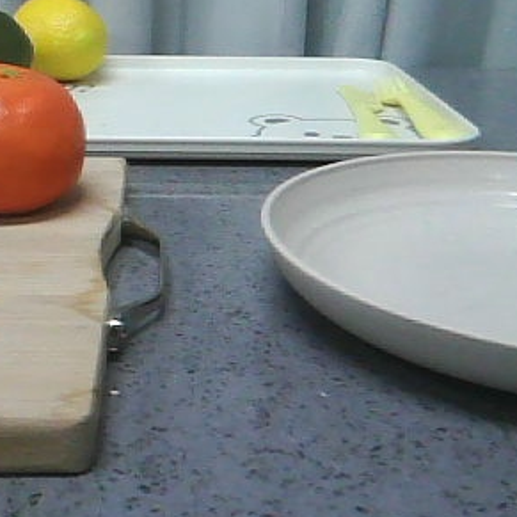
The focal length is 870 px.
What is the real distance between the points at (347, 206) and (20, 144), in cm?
14.5
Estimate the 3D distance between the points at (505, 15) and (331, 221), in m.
0.550
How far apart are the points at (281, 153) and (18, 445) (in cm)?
29.7
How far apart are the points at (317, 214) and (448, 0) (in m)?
0.495
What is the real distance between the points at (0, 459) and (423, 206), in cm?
24.8
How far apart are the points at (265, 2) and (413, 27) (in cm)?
13.0
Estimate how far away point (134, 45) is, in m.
0.753
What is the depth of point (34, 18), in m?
0.647
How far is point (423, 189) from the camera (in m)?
0.396
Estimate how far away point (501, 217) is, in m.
0.386
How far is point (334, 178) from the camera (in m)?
0.381
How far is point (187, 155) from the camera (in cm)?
48.1
